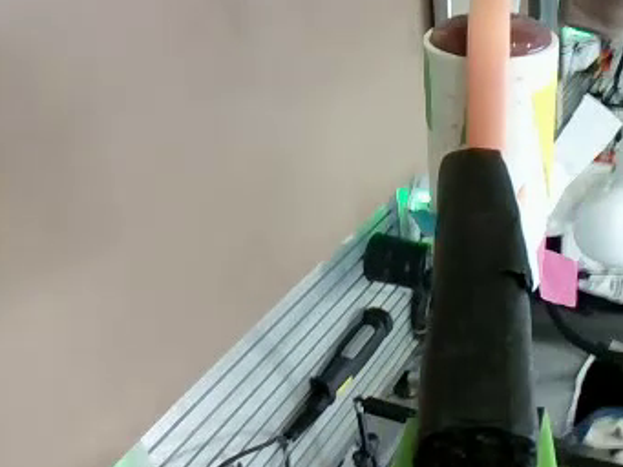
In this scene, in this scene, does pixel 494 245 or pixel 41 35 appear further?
pixel 41 35

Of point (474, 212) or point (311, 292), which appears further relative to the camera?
point (311, 292)

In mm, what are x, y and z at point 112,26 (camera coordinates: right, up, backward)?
(-124, 125, -380)

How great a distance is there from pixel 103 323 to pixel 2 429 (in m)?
0.10

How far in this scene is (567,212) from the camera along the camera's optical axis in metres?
0.99

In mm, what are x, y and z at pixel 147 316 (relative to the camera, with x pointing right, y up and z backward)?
(-116, -57, -453)

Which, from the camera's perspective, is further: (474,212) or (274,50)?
(274,50)

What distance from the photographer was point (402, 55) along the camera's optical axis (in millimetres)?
705

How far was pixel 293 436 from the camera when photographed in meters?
0.91

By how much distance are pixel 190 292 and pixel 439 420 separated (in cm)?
40.0

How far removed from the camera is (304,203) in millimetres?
598

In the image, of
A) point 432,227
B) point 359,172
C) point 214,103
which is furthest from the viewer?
point 432,227

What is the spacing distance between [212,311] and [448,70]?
36.2cm

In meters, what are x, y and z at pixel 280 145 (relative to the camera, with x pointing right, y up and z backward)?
(-0.027, 0.074, -0.551)

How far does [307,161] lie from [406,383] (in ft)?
2.35

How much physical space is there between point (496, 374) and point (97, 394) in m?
0.37

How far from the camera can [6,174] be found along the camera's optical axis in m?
0.34

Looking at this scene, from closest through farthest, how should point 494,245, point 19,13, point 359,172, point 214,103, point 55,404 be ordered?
point 494,245
point 19,13
point 55,404
point 214,103
point 359,172

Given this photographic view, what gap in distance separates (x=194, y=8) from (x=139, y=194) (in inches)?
5.16

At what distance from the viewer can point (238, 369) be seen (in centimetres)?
79.0

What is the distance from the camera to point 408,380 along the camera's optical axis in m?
1.20

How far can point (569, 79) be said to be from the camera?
6.864ft

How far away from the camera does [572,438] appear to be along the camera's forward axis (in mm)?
2312
